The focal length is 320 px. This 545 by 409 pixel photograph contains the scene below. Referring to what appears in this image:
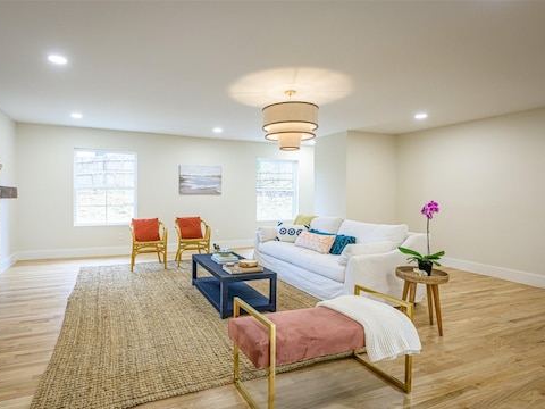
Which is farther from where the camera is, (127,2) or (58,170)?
(58,170)

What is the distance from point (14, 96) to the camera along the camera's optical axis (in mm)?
3740

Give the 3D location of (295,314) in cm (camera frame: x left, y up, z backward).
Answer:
(-14, -72, -214)

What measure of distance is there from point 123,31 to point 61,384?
2508 millimetres

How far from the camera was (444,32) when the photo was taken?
2569mm

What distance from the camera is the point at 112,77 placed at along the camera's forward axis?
3.25m

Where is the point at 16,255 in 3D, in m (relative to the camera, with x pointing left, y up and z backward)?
(4.47, -0.88, -5.13)

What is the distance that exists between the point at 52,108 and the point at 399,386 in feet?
17.1

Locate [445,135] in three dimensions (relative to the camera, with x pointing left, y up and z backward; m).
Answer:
(-3.01, 1.21, -6.04)

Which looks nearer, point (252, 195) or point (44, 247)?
point (44, 247)

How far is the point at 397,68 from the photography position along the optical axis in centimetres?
328

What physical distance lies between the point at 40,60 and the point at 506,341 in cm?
482

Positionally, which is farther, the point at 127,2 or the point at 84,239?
the point at 84,239

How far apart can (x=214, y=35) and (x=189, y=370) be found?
8.14ft

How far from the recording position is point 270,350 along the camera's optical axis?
5.64 ft

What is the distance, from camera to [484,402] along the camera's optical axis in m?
2.06

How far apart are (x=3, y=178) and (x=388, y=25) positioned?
5.44 m

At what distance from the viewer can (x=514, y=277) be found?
16.7ft

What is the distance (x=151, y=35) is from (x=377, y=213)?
548 cm

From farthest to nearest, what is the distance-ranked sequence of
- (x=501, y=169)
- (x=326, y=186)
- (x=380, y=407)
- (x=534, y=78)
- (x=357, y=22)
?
1. (x=326, y=186)
2. (x=501, y=169)
3. (x=534, y=78)
4. (x=357, y=22)
5. (x=380, y=407)

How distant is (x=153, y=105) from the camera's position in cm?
427

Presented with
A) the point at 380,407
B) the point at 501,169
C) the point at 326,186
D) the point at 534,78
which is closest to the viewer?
the point at 380,407

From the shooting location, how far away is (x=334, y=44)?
2.70 meters
